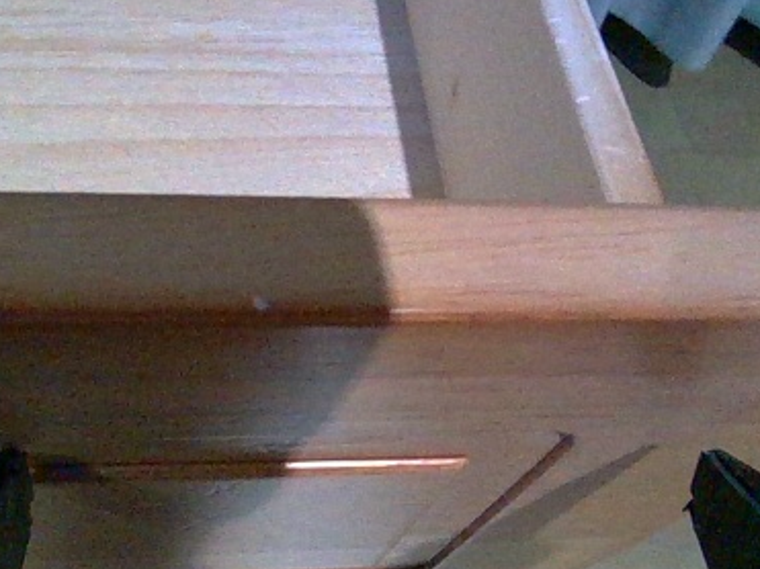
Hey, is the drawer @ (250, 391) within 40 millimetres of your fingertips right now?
yes
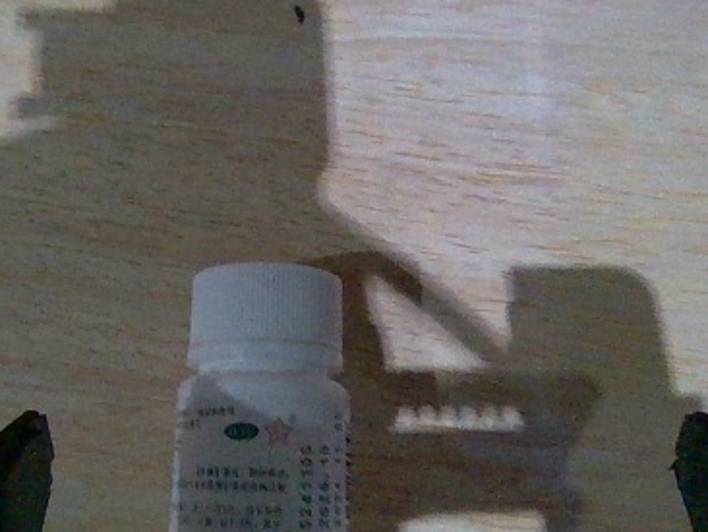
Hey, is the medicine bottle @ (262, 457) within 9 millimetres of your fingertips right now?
no
